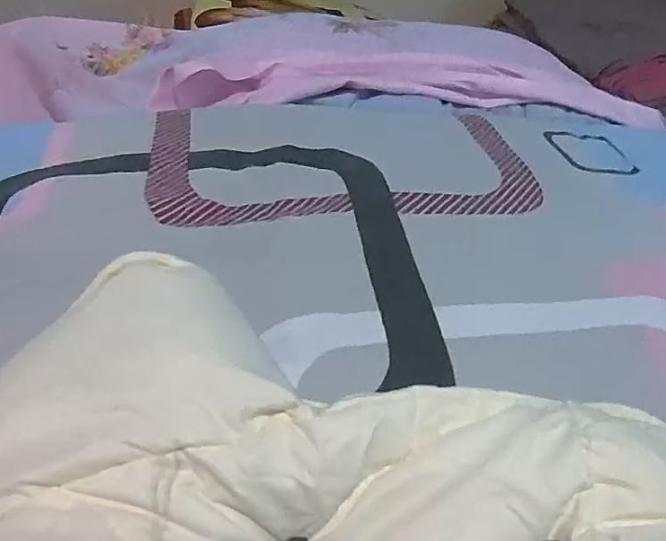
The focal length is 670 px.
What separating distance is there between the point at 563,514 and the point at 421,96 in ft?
1.854

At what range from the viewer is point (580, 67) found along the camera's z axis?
1431mm

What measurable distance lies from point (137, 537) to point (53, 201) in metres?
0.288

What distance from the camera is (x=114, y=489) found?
0.146 m

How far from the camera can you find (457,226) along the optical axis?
38.4cm

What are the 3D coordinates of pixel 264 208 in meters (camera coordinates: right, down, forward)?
(-0.039, -0.036, 0.383)

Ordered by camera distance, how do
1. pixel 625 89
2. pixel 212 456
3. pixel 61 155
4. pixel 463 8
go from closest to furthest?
pixel 212 456
pixel 61 155
pixel 625 89
pixel 463 8

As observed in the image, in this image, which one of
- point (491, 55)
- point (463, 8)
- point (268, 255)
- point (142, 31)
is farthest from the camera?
point (463, 8)

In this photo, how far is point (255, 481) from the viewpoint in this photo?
15.0cm

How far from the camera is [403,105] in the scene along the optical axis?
58.4 centimetres

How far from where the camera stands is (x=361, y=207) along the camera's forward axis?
39.2 cm

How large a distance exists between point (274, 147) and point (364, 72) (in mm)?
271

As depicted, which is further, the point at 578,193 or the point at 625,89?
the point at 625,89

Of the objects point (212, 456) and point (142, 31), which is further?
point (142, 31)

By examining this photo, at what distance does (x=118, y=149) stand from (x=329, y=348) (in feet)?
0.801

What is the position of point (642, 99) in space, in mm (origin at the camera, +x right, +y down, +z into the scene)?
(655, -402, 1332)

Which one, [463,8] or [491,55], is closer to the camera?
[491,55]

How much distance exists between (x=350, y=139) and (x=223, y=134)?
9.0 centimetres

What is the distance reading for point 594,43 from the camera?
4.789ft

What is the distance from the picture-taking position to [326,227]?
0.371 meters

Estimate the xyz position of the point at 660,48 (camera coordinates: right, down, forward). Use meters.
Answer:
(0.723, -0.549, 1.365)

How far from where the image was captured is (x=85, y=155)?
430mm

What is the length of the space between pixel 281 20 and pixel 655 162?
474 millimetres
